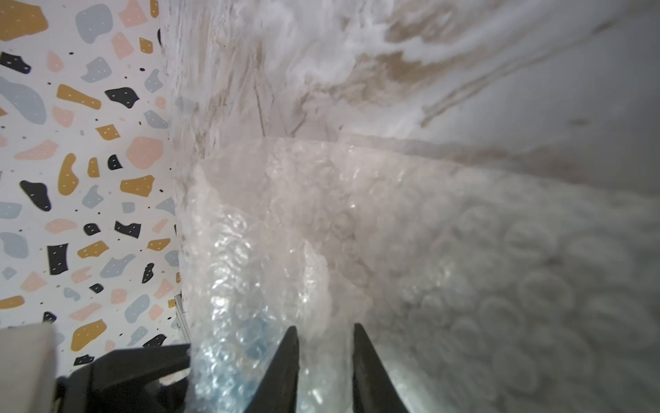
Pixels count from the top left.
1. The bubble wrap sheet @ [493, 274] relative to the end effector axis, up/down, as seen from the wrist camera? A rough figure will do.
up 4 cm
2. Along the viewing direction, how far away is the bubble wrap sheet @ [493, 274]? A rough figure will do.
7 cm
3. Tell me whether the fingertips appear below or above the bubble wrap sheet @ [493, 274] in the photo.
below
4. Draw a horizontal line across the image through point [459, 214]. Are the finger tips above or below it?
below
